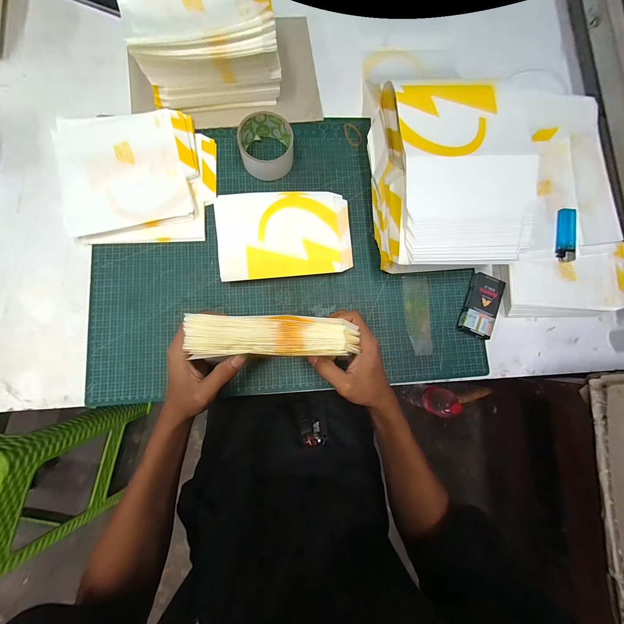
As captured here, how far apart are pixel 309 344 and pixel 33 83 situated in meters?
0.61

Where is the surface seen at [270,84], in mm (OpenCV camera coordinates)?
(-65, -361, 431)

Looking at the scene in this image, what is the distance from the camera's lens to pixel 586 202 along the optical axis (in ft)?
1.45

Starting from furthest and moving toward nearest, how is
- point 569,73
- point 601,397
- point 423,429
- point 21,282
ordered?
point 423,429
point 569,73
point 21,282
point 601,397

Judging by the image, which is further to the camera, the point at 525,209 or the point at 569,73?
the point at 569,73

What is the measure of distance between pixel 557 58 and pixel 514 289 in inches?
20.54

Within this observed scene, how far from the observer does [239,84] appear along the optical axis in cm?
42.0

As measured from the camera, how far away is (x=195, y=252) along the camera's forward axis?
414mm

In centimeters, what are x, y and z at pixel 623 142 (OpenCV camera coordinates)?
(52.5, -28.6, 45.7)

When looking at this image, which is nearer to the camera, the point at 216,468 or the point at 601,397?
the point at 601,397

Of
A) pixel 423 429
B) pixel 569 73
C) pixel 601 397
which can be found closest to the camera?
pixel 601 397

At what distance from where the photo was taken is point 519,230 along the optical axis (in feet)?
1.20

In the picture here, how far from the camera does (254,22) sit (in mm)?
362

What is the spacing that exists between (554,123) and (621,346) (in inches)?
14.85

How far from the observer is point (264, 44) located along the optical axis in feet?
1.23

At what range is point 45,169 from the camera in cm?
40.5

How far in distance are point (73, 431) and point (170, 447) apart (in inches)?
23.39

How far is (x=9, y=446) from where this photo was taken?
576mm

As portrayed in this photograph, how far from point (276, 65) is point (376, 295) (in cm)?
37.9

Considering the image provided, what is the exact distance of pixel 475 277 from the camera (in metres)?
0.44

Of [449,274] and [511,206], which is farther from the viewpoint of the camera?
[449,274]

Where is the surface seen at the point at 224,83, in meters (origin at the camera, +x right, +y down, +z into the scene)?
(-0.135, -0.350, 0.416)

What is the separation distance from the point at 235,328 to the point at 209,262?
0.551 ft
